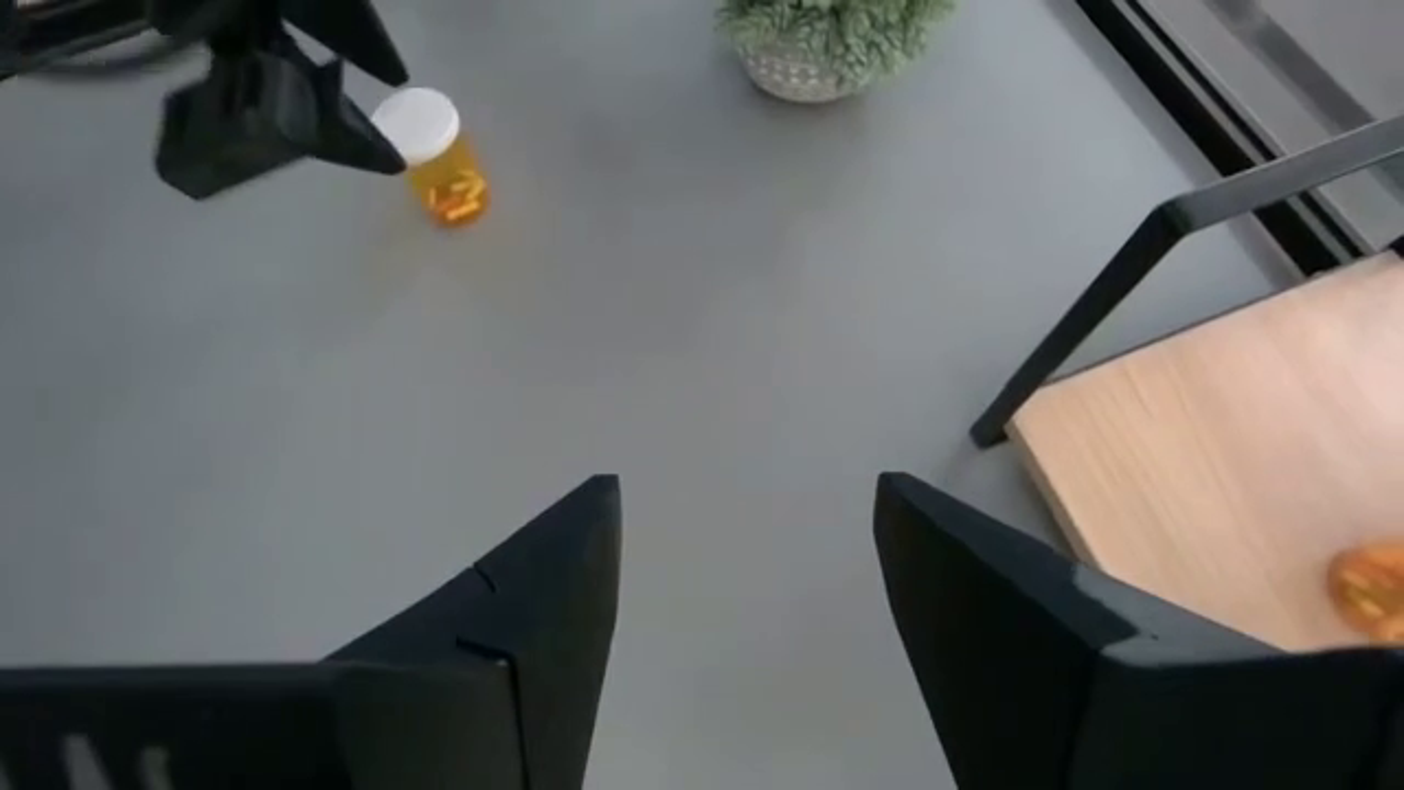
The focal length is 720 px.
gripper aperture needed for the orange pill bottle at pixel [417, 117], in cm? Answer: Approx. 3.5 cm
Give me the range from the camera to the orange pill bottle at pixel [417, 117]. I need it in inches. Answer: Approx. 14.3 in
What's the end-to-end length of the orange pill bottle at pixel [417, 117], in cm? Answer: Approx. 7.5 cm
